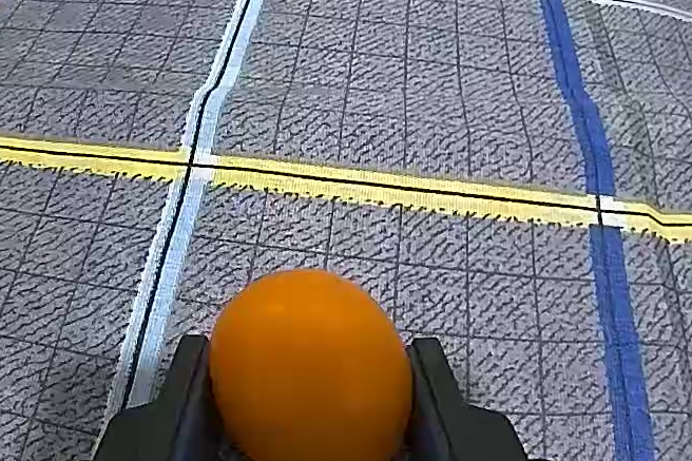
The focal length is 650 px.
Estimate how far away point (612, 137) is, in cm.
17.1
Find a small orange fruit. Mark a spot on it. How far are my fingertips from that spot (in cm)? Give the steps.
Where the fingertips would meet: pixel (309, 367), depth ~ 12.9 cm
Small orange fruit: pixel (311, 379), depth ~ 9.8 cm
Forward = object depth - fingertip depth = 9.8 - 12.9 = -3.1 cm
Right of the fingertips ~ 0.0 cm
Down from the fingertips ~ -0.7 cm
Distance = sqrt(forward**2 + right**2 + down**2) = sqrt((-3.1)**2 + 0.0**2 + (-0.7)**2) = 3.2 cm
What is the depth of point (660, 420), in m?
0.118
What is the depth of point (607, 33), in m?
0.204
